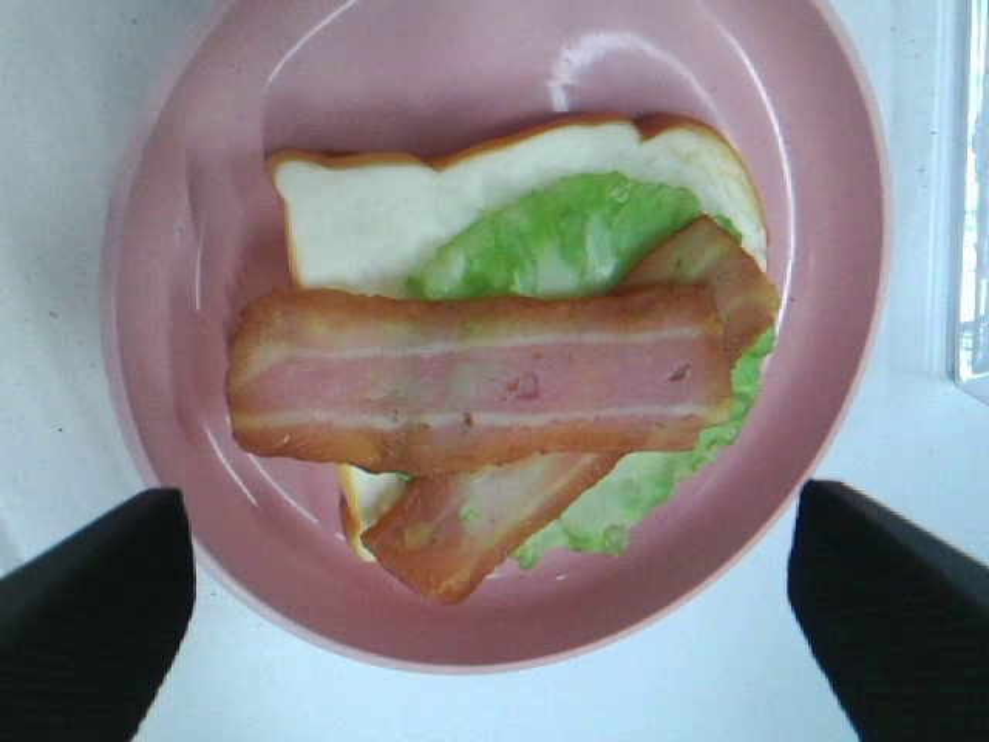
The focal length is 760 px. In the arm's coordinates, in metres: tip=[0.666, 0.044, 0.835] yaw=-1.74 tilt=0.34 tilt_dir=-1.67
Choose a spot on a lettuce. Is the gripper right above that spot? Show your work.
Lettuce: at (567, 238)
Where the gripper would land: (385, 369)
Offset right in the picture ≈ 0.047 m
Offset up in the picture ≈ 0.030 m
Picture right, in the arm's axes = (cos(yaw), sin(yaw)) = (cos(-1.74), sin(-1.74)) = (-0.168, -0.986)
Picture up, in the arm's axes = (-sin(yaw), cos(yaw)) = (0.986, -0.168)
Move = offset right * picture right + offset up * picture up = 0.047 * (-0.168, -0.986) + 0.030 * (0.986, -0.168) = (0.022, -0.051) m
New position = tip + move = (0.666, 0.044) + (0.022, -0.051) = (0.688, -0.007) m
Distance to move = sqrt(0.022^2 + (-0.051)^2) = 0.056 m
Lined up (within 0.02 m)? 0.056 >= 0.02, so no
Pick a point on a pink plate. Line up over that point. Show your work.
Pink plate: at (424, 76)
Where the gripper would land: (385, 369)
Offset right in the picture ≈ 0.018 m
Offset up in the picture ≈ 0.067 m
Picture right, in the arm's axes = (cos(yaw), sin(yaw)) = (cos(-1.74), sin(-1.74)) = (-0.168, -0.986)
Picture up, in the arm's axes = (-sin(yaw), cos(yaw)) = (0.986, -0.168)
Move = offset right * picture right + offset up * picture up = 0.018 * (-0.168, -0.986) + 0.067 * (0.986, -0.168) = (0.063, -0.029) m
New position = tip + move = (0.666, 0.044) + (0.063, -0.029) = (0.729, 0.015) m
Distance to move = sqrt(0.063^2 + (-0.029)^2) = 0.069 m
Lined up already (within 0.02 m)? 0.069 >= 0.02, so no
